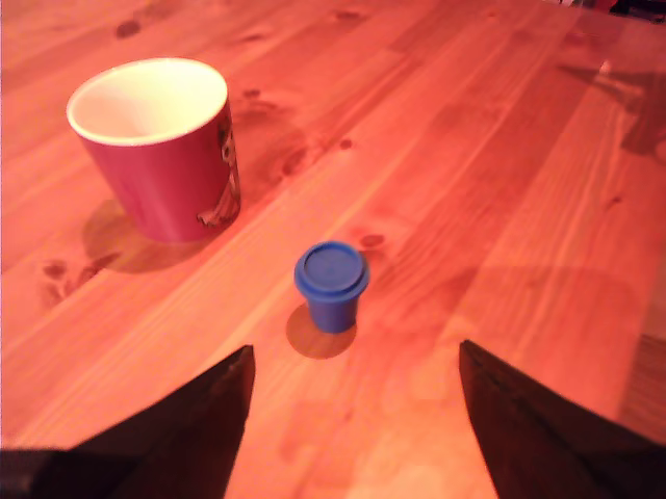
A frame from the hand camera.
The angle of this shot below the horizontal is 48 deg.
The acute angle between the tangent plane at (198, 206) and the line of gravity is 6 deg.
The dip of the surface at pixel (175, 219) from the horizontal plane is 83 deg.
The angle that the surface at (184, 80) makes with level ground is 71 deg.
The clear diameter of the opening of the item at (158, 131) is 8 centimetres.
